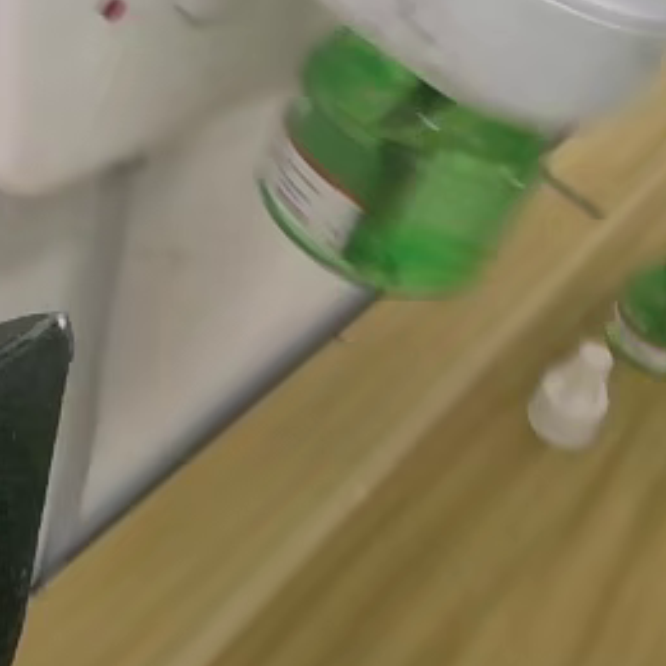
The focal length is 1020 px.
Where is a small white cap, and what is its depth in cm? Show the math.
Position in the image: (570, 401)
Endpoints: (552, 442), (601, 344)
Size in the image = sqrt((601 - 552)^2 + (442 - 344)^2) = 110 px
True size ≈ 4.3 cm
Distance = focal length * true size / size in the image = 1020 * 4.3 / 110 = 39.9 cm
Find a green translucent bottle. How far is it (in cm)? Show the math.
Position in the image: (389, 177)
Endpoints: (283, 119), (502, 236)
Size in the image = sqrt((502 - 283)^2 + (236 - 119)^2) = 248 px
True size ≈ 4.1 cm
Distance = focal length * true size / size in the image = 1020 * 4.1 / 248 = 16.9 cm
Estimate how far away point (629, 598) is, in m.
0.34
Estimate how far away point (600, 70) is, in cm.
13.5
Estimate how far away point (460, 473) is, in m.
0.37
